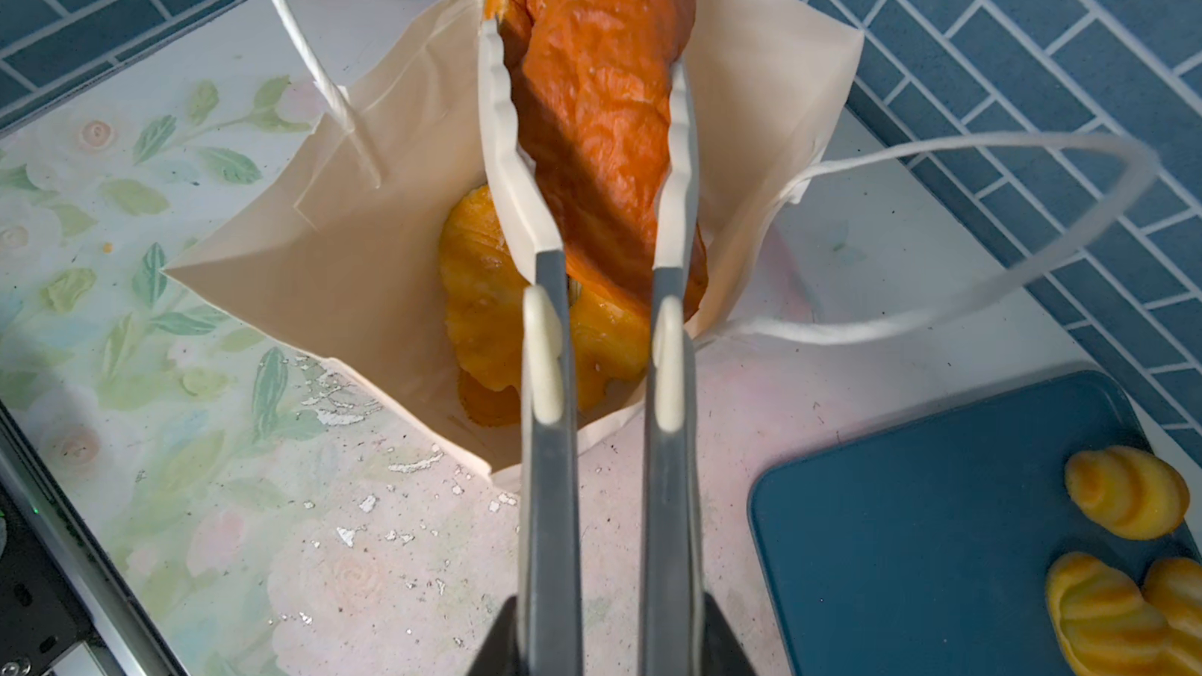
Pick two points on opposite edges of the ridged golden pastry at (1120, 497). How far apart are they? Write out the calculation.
Actual span: about 6.8 cm
Edge pixels: (1102, 527), (1148, 453)
Span in pixels = sqrt((1148 - 1102)^2 + (527 - 453)^2) = 87 px
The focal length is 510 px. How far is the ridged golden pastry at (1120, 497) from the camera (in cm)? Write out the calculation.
Depth = focal length * actual span / span in pixels = 510 * 6.8 / 87 = 39.9 cm
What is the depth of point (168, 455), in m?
0.370
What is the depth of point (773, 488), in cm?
41.3
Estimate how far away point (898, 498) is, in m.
0.422
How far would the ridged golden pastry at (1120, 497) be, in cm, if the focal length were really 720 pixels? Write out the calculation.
Depth = focal length * actual span / span in pixels = 720 * 6.8 / 87 = 56.3 cm
